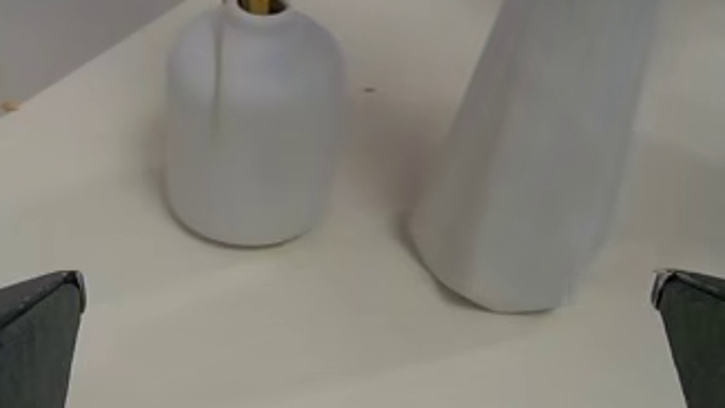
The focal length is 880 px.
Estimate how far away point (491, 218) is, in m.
0.317
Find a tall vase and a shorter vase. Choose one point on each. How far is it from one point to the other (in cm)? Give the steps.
Tall vase: pixel (513, 216), depth ≈ 31.6 cm
Shorter vase: pixel (256, 92), depth ≈ 31.3 cm
Offset in the image plane ≈ 10.3 cm
Depth offset = 31.6 - 31.3 = 0.3 cm
Straight-line distance = sqrt(offset in the image plane^2 + depth offset^2) = sqrt(10.3^2 + 0.3^2) = 10.3 cm
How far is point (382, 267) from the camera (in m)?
0.355
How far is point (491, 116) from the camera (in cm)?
29.9
